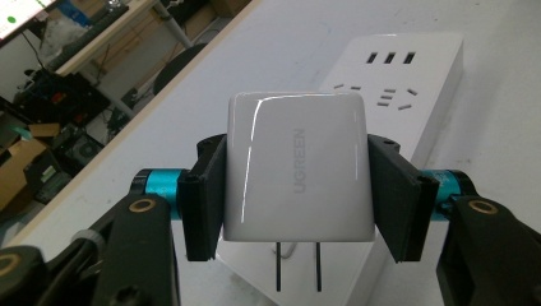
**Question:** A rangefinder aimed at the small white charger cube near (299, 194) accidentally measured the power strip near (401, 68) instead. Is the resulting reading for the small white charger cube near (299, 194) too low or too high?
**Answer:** too high

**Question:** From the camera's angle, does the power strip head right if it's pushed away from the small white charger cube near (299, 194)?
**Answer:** yes

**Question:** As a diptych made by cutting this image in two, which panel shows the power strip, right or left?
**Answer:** right

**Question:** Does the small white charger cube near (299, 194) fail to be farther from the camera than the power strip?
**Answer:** yes

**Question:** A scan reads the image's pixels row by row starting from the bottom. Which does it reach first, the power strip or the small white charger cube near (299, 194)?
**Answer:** the small white charger cube

